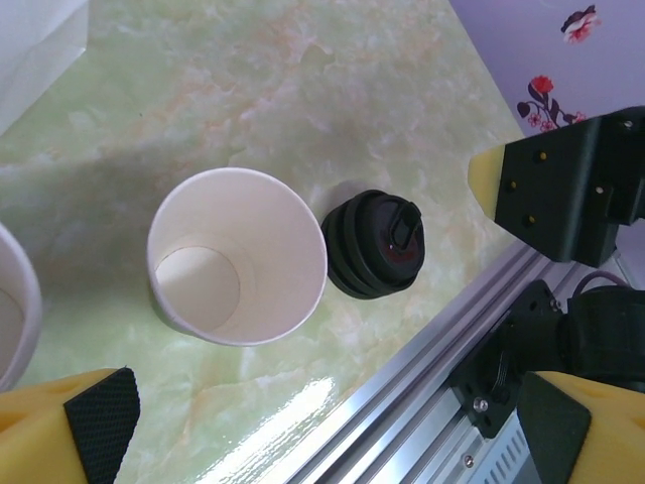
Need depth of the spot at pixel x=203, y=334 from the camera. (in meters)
Its depth is about 0.171m.
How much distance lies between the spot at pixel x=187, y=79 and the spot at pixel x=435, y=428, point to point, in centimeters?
Close to 36.6cm.
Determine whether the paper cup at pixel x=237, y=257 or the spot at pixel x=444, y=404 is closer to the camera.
The paper cup at pixel x=237, y=257, it seems.
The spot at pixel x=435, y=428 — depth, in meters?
Somewhere near 0.350m.
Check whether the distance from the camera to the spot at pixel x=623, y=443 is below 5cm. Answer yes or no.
no
